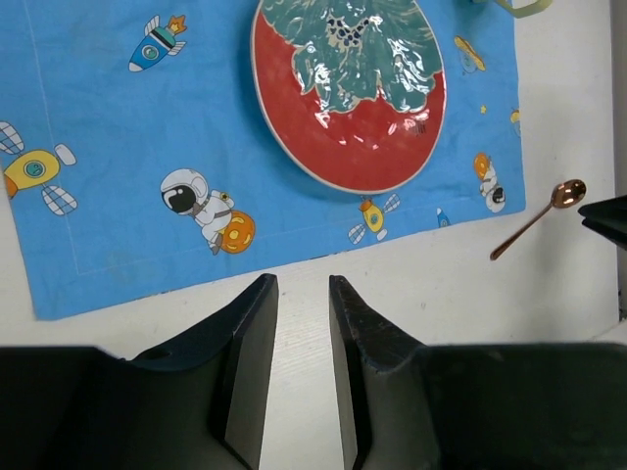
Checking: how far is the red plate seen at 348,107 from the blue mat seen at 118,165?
21cm

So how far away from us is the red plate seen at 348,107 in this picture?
36cm

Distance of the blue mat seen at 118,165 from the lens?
27cm

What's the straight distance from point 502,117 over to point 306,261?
33cm

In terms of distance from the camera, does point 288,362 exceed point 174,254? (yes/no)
Yes

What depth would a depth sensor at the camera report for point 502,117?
49cm

